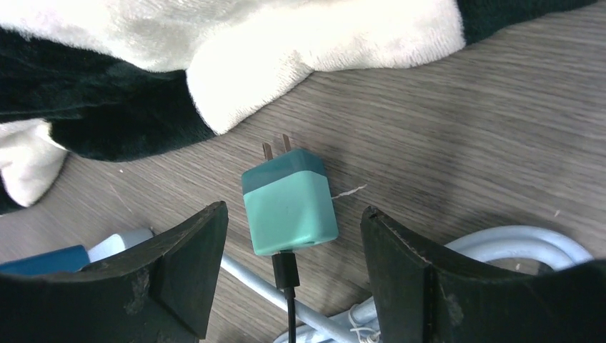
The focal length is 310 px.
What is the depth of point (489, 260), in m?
0.129
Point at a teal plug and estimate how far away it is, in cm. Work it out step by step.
Pixel: (284, 184)
Opposite edges: (279, 155), (297, 249)
Apparent size = √((297 - 279)² + (249 - 155)²) = 96 px
Real size ≈ 4.6 cm
Depth = focal length · real size / apparent size = 310 · 4.6 / 96 = 14.9 cm
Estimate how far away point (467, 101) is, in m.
0.137
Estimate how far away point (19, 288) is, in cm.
4.2
